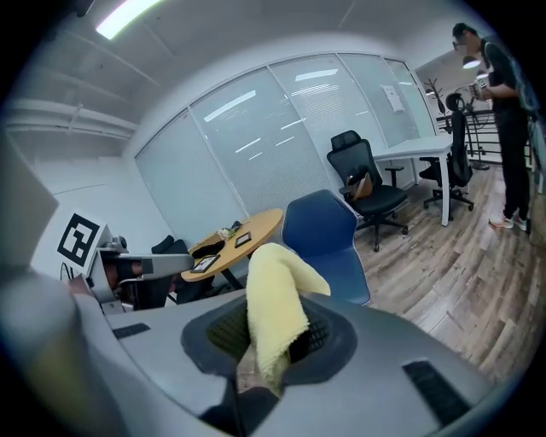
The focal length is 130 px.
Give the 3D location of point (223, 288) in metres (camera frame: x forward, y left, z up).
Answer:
(1.604, 0.702, -0.917)

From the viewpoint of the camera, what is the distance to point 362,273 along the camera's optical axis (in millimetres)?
523

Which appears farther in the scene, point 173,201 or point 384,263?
point 173,201

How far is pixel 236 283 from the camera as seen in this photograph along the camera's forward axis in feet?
3.75

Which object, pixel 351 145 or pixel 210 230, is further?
pixel 210 230

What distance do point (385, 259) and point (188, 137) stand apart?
236.1 cm

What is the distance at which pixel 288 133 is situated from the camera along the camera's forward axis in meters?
1.23

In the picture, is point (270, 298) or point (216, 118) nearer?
point (270, 298)

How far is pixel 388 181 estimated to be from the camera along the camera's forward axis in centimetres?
132.4

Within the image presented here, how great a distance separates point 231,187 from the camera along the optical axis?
1376 millimetres

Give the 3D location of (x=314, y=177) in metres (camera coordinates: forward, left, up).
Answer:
(1.388, -0.464, 0.522)

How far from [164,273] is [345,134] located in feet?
5.52

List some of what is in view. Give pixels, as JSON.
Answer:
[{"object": "yellow cloth", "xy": [275, 299]}]

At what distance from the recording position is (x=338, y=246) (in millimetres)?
714

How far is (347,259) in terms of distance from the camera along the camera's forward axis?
64.2cm

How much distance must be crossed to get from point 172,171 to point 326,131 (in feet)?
6.12

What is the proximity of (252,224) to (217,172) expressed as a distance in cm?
78.0

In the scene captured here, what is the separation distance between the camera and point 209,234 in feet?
5.00
